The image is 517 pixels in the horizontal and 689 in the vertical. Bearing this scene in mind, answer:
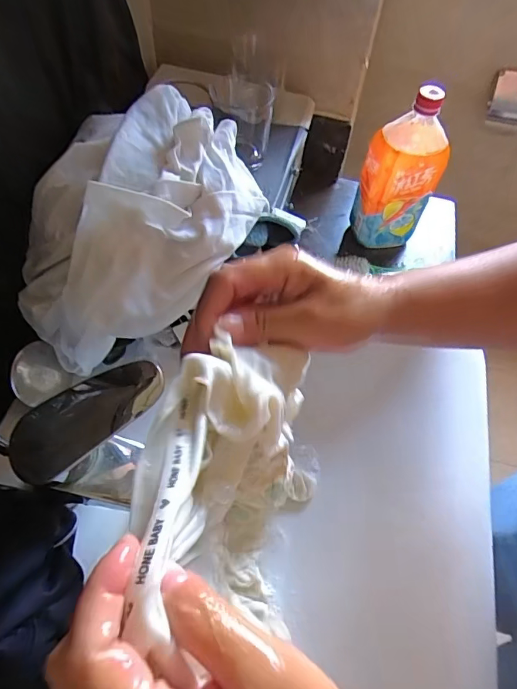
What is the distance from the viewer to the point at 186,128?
39.0cm

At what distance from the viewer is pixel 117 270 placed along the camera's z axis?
365mm

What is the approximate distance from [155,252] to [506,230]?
4.366ft

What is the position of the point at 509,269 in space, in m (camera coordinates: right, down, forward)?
(0.167, -0.050, 0.309)

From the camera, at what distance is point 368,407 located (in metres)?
0.527

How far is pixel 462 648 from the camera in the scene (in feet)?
1.483

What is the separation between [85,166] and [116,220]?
0.057m

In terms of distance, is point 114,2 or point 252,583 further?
point 114,2

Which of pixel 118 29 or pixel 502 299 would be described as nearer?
pixel 502 299

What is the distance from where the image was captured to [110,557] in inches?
6.48

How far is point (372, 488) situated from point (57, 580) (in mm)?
345

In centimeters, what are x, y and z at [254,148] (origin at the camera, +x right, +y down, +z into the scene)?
(-0.5, -24.9, 58.9)

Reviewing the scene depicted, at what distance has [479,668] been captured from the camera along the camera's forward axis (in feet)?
1.442

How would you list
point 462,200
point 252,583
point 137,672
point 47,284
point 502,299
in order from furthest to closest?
point 462,200 → point 252,583 → point 47,284 → point 502,299 → point 137,672

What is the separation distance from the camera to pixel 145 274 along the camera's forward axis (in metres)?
0.376

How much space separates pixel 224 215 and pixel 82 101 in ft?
0.690

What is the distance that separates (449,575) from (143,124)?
1.742 ft

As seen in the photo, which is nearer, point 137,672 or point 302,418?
point 137,672

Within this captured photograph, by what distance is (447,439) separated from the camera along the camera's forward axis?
52.3 cm

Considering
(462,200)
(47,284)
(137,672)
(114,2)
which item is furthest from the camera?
(462,200)

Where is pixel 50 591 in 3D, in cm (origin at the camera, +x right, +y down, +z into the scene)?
(-12.9, 15.4, 28.9)

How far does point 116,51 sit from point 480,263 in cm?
49.8

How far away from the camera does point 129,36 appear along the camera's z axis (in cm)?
56.1
